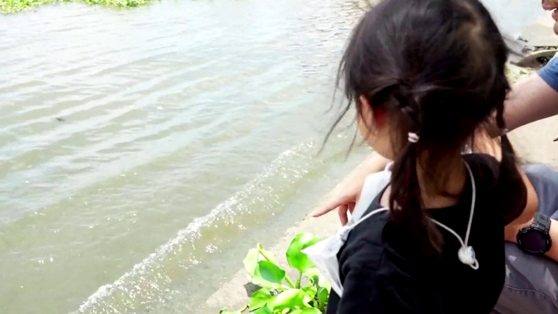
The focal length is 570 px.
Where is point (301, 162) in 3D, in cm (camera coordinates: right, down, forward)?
(16, 4, 418)

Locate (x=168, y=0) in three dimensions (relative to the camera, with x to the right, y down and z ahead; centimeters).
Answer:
(-230, -324, 1151)

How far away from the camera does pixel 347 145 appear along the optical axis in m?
4.51

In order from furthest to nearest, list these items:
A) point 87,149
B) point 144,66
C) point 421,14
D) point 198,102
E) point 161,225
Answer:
point 144,66 → point 198,102 → point 87,149 → point 161,225 → point 421,14

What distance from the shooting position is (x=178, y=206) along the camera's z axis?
11.6 ft

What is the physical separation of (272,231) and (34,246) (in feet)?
4.32

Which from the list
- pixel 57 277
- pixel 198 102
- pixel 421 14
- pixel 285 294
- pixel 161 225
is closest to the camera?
pixel 421 14

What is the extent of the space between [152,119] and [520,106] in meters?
3.51

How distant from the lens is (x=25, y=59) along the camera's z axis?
21.3 feet

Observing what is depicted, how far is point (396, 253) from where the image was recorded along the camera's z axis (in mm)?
988

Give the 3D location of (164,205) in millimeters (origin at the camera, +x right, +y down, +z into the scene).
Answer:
(-716, 304, 3522)

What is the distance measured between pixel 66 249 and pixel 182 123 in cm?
201

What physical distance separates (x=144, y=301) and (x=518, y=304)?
169 centimetres

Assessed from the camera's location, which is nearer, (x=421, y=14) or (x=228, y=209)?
(x=421, y=14)

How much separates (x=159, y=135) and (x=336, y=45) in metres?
4.11

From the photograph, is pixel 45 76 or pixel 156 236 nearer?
pixel 156 236

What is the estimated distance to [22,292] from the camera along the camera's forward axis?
268 cm

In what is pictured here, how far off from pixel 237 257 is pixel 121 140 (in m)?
1.86

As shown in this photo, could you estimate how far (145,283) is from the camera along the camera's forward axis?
2768 millimetres

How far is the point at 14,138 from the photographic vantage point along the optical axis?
14.1ft

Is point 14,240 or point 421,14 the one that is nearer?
point 421,14

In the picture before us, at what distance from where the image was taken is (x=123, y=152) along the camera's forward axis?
4204 millimetres

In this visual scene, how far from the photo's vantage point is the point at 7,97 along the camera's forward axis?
516cm
